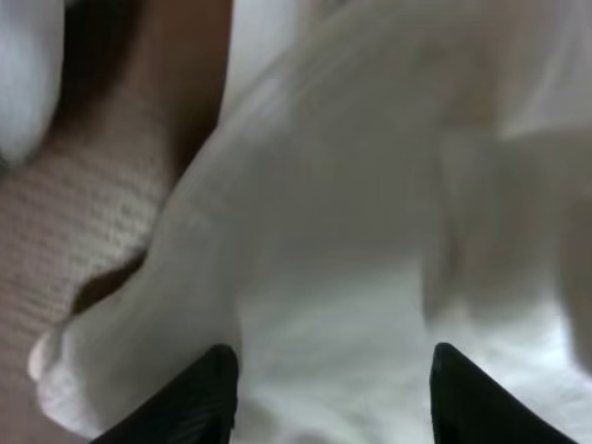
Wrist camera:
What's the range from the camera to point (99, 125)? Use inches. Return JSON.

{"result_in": 3.6}

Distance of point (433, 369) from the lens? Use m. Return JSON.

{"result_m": 0.090}

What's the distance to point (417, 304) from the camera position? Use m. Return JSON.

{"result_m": 0.108}

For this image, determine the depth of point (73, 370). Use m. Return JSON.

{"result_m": 0.105}

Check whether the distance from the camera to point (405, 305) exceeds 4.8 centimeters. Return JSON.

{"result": true}

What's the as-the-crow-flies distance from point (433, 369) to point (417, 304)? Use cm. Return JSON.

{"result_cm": 2.1}

